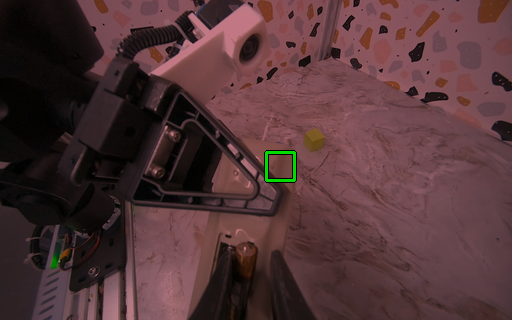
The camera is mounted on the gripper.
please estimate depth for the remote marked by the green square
Roughly 10 cm
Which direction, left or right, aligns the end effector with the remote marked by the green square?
Right
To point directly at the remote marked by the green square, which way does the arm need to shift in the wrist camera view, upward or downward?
Up
